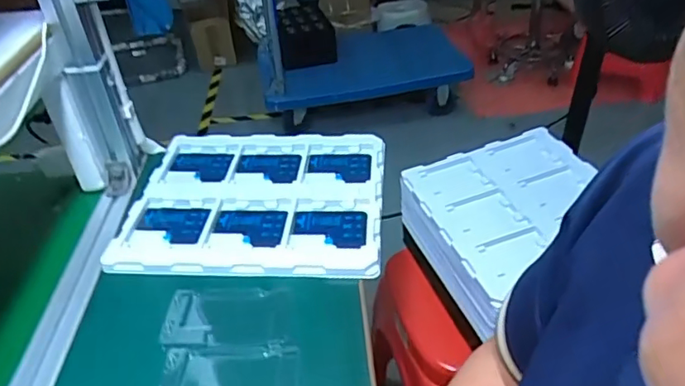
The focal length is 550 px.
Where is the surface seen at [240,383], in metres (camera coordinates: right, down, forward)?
(-0.093, 0.173, 0.504)

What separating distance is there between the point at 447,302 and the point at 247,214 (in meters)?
0.403

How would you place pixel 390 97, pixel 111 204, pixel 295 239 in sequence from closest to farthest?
pixel 295 239 < pixel 111 204 < pixel 390 97

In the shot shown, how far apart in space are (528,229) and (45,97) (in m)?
0.665

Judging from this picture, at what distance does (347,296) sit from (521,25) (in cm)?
236.9

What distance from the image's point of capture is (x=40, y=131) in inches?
29.66

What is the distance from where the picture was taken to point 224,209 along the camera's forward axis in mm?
709

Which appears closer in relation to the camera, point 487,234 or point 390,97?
point 487,234

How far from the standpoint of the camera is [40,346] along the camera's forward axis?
21.89 inches

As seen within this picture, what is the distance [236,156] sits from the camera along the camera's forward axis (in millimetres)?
800

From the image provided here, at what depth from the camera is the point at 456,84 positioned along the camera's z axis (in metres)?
2.045

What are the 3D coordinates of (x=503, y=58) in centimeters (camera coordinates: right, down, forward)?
(65.3, -54.6, 224.7)

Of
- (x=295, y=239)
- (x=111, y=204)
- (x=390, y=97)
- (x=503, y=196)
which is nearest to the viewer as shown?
(x=295, y=239)

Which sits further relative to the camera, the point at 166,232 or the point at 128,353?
the point at 166,232

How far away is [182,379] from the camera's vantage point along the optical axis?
507 millimetres

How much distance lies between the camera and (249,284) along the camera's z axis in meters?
0.608

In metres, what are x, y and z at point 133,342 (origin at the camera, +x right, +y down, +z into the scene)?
(-0.213, 0.152, 0.564)

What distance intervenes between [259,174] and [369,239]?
204 millimetres

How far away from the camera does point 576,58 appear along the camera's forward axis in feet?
7.093

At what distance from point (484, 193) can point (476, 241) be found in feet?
0.345

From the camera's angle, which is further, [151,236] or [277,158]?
[277,158]

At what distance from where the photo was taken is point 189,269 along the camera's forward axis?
0.625 meters

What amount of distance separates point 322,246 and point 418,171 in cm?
33.3
